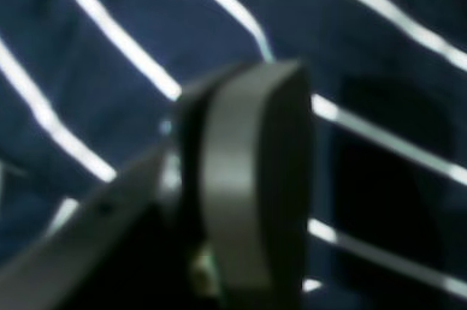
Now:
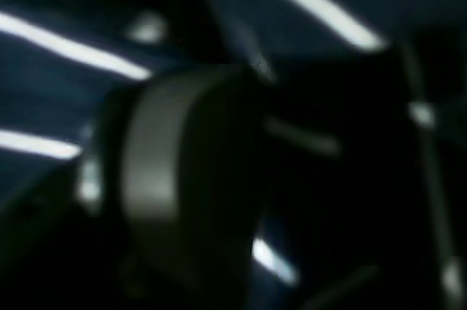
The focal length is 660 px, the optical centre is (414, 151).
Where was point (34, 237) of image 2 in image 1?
on the gripper
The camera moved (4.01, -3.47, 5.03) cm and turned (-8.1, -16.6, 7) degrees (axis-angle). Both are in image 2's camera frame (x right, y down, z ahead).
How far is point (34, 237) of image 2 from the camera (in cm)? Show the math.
In image 1: it moves with the camera, so can't triangulate
Estimated depth ~ 7.1 cm
